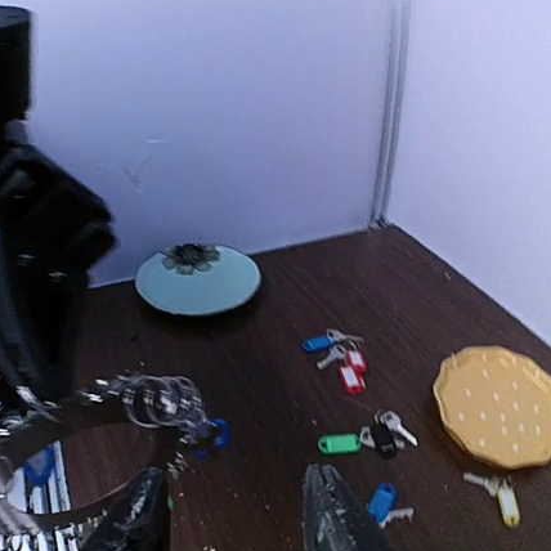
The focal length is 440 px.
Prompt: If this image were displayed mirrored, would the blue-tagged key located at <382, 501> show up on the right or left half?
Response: Left.

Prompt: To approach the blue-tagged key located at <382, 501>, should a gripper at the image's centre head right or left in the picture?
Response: Right.

